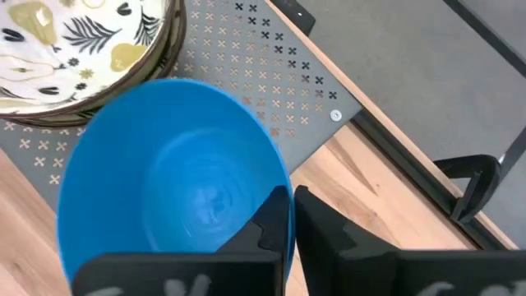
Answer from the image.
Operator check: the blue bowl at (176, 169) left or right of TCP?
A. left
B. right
A

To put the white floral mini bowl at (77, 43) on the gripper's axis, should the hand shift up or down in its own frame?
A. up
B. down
A

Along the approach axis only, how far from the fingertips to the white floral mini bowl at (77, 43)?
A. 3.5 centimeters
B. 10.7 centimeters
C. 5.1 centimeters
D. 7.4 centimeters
D

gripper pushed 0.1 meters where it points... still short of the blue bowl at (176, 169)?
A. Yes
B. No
B

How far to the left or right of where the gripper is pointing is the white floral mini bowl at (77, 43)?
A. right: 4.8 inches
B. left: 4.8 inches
B

